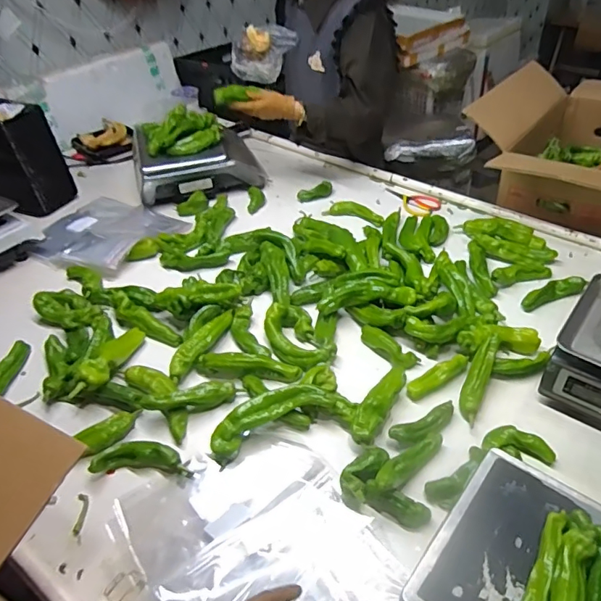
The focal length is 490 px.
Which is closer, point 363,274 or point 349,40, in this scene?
point 363,274

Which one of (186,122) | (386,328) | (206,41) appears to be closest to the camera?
(386,328)

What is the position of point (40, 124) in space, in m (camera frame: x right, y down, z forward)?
(-0.603, -0.412, 1.287)

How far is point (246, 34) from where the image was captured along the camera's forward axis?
133.0cm

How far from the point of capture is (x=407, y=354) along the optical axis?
33.63 inches

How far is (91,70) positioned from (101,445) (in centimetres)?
123.1

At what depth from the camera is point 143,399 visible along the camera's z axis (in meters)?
0.80

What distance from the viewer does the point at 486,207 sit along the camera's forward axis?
4.020ft

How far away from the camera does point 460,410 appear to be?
75.7cm

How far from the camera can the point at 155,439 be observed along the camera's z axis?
0.78 meters

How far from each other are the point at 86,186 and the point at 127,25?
54.9 centimetres

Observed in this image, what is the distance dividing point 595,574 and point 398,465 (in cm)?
28.7

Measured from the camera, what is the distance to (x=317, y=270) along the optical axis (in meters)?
1.03

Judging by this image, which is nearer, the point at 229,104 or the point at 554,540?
the point at 554,540

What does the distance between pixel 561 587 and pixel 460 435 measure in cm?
31.3

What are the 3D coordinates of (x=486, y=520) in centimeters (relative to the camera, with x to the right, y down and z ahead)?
(21.7, 25.7, 52.7)

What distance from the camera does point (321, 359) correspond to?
850mm

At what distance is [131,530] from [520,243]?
36.38 inches

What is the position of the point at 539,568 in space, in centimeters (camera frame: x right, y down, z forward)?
(25.0, 28.0, 46.4)

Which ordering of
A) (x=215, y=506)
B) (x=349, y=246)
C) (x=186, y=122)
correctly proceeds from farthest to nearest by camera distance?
(x=186, y=122) > (x=349, y=246) > (x=215, y=506)

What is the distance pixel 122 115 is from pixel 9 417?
4.391ft

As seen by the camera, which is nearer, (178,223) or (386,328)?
(386,328)

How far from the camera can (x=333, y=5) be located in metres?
1.25
